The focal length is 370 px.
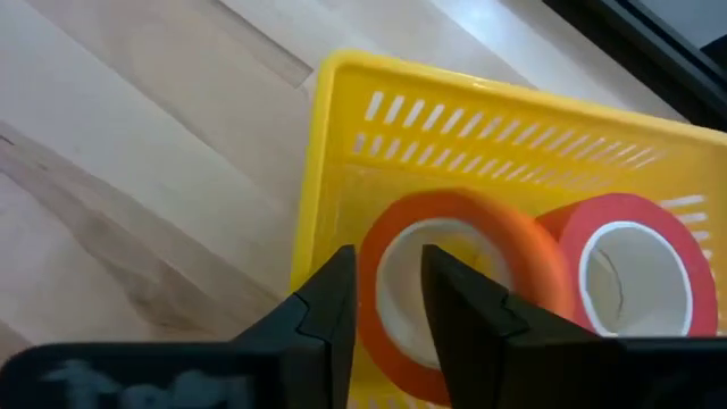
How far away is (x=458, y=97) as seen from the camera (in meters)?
0.118

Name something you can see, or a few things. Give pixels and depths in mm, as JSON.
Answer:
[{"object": "orange tape roll", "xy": [525, 256], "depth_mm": 104}, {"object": "yellow basket", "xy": [340, 148], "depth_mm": 147}, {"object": "red roll", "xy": [619, 267], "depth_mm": 131}]

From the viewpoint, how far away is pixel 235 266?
14.9 centimetres

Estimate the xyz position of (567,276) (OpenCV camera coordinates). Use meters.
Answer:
(0.059, 0.020, 0.106)

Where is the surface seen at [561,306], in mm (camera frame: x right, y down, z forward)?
(54, 27, 99)

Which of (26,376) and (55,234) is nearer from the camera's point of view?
(26,376)

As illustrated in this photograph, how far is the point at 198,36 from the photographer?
0.165 m

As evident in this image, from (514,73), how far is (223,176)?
16.3cm

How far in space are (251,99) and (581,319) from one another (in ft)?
0.494

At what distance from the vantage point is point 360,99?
0.123 meters

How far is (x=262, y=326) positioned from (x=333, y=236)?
0.089 meters

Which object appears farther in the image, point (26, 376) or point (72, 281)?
point (72, 281)

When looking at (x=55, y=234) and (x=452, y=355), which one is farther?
(x=55, y=234)

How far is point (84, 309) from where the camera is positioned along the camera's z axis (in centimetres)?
13.3

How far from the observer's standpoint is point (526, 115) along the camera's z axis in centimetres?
12.5

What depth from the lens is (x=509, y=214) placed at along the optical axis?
112 millimetres

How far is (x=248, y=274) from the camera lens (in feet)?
0.490

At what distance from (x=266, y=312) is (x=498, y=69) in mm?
172
